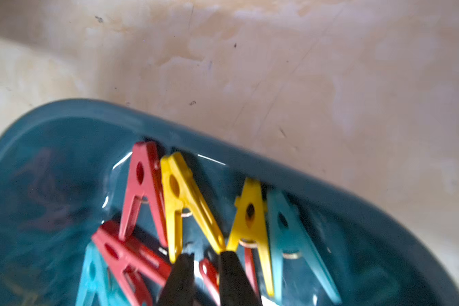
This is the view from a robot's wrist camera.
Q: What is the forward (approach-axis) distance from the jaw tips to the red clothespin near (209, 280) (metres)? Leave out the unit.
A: 0.022
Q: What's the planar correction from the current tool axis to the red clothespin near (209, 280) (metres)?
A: left by 0.001 and down by 0.037
